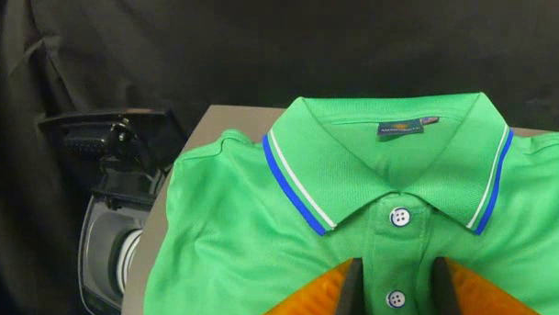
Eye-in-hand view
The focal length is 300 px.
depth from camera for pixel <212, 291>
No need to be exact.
The distance from the camera to pixel <212, 291> is 16 centimeters.
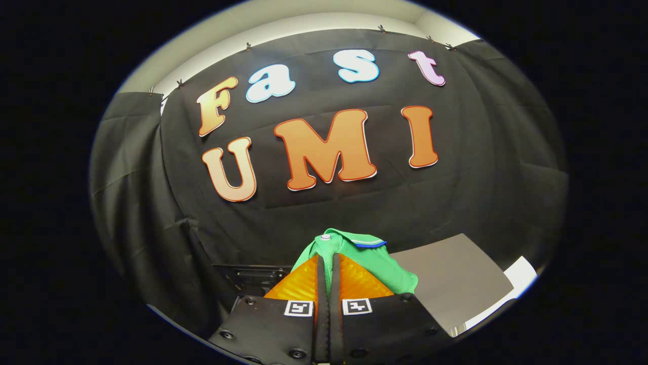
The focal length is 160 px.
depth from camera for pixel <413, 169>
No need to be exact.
The distance from the camera to pixel <413, 169> is 64 centimeters.
